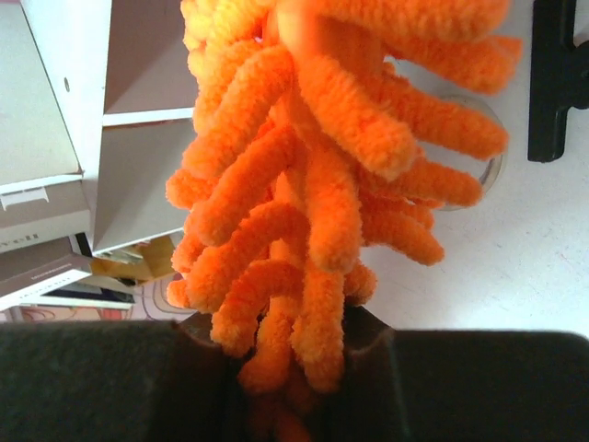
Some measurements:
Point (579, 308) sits ten inches from the camera.
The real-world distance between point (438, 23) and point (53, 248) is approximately twelve inches.
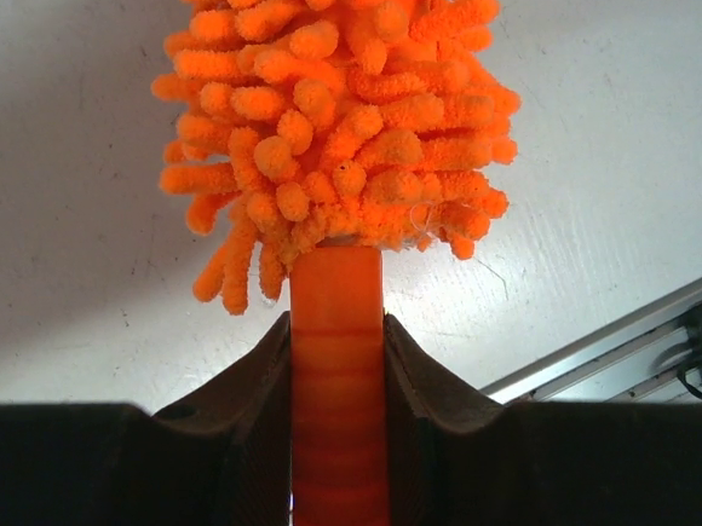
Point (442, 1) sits five inches from the camera.
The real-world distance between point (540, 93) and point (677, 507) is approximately ten inches.
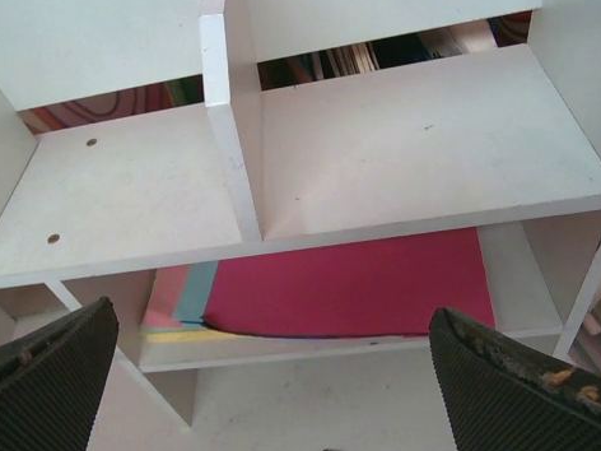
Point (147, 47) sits thirteen inches from the camera.
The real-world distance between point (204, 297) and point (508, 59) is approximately eleven inches.
